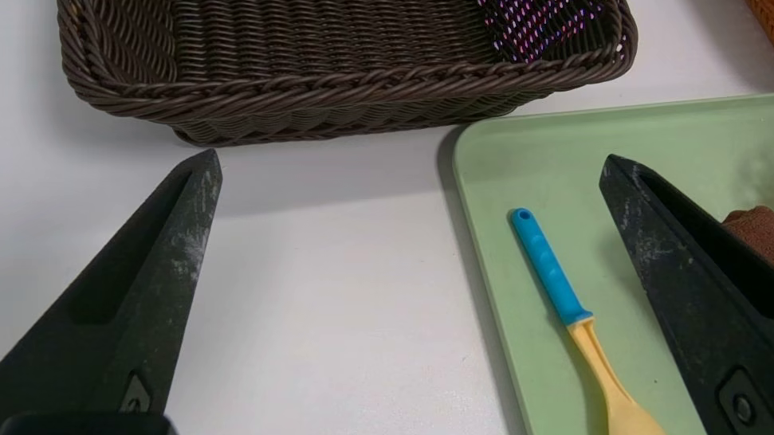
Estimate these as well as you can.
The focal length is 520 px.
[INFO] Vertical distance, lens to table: 29.7 cm
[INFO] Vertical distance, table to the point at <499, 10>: 2.9 cm
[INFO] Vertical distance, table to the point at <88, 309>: 21.7 cm
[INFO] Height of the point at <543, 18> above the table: 5.8 cm
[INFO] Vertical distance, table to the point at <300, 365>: 0.0 cm
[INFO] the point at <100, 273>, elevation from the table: 21.4 cm
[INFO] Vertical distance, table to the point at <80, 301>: 21.6 cm
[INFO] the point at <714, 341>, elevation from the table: 21.9 cm
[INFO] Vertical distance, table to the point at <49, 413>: 22.8 cm
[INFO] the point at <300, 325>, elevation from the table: 0.0 cm
